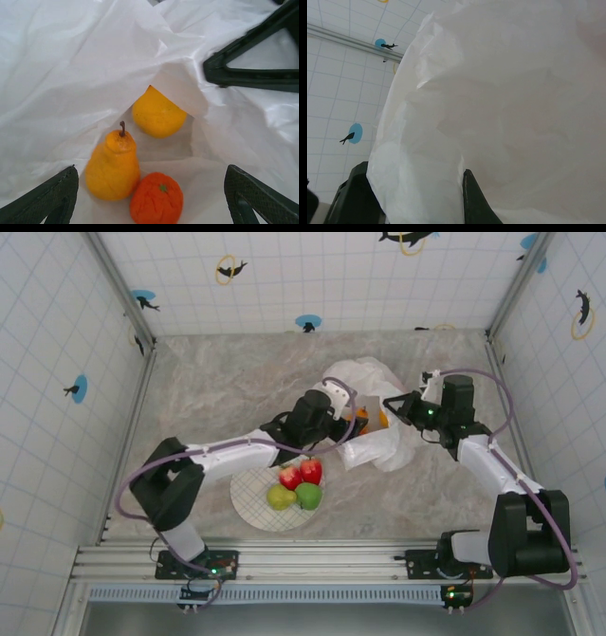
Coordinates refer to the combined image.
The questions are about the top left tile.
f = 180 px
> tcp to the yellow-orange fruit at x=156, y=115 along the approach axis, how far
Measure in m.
The yellow-orange fruit at x=156, y=115 is 0.140 meters ahead.
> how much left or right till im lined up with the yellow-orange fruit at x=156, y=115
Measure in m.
Should be 0.008 meters to the right.
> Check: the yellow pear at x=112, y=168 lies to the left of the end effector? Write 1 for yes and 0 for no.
1
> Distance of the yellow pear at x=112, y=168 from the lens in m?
It's roughly 0.202 meters from the lens.
